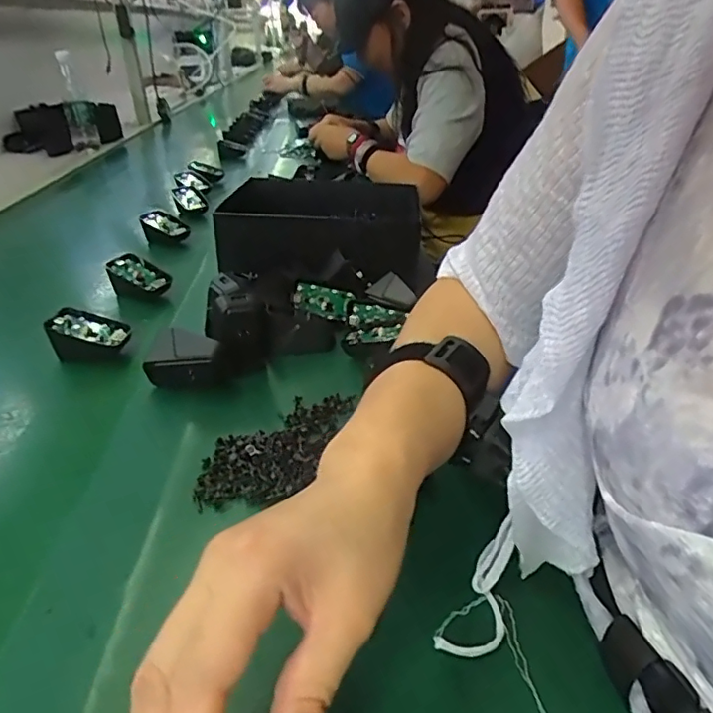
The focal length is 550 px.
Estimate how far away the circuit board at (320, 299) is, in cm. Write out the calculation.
Edge pixels: (292, 295), (348, 308)
Actual size ≈ 5.8 cm
Size in pixels = sqrt((348 - 292)^2 + (308 - 295)^2) = 57 px
Depth = focal length * actual size / size in pixels = 550 * 5.8 / 57 = 56.0 cm
